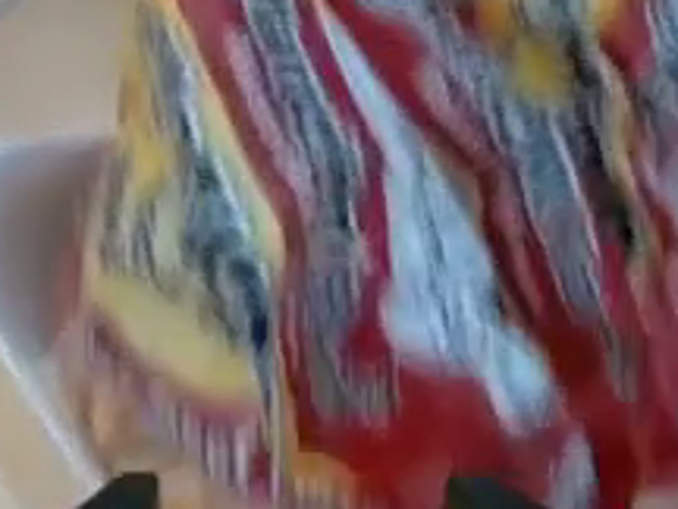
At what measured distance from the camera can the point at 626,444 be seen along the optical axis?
0.143 meters

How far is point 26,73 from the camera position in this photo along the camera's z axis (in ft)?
0.988

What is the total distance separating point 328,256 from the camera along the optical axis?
131 millimetres

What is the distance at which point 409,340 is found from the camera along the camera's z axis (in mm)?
132

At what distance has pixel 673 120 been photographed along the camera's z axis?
0.625 feet

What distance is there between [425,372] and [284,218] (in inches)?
1.04

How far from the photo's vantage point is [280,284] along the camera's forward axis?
130mm

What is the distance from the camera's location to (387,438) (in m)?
0.130

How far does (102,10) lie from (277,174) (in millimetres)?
195

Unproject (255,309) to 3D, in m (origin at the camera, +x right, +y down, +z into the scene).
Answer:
(-0.011, 0.007, 0.133)

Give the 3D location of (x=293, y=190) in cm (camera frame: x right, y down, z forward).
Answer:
(-0.6, -0.8, 13.2)

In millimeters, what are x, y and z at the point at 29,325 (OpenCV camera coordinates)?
(-61, 14, 196)

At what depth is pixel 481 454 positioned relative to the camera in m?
0.129

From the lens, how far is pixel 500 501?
9.9cm
